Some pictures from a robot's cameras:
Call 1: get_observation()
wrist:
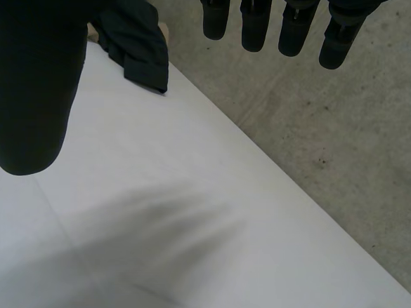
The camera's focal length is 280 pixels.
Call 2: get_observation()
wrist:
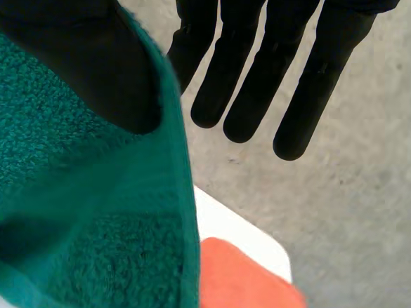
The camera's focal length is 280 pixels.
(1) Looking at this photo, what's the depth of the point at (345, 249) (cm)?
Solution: Approximately 66.7 centimeters
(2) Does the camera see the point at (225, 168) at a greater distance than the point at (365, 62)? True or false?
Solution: True
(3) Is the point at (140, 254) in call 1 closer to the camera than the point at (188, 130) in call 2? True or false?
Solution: True
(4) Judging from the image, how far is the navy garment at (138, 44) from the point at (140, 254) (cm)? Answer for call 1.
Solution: Approximately 42.0 centimeters
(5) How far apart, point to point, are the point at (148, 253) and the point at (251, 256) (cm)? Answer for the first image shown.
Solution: Approximately 12.5 centimeters
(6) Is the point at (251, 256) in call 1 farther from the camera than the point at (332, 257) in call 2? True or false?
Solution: False
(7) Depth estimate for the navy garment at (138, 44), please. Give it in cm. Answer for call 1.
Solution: Approximately 51.2 centimeters
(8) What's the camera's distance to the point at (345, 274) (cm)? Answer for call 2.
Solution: Approximately 68.8 centimeters
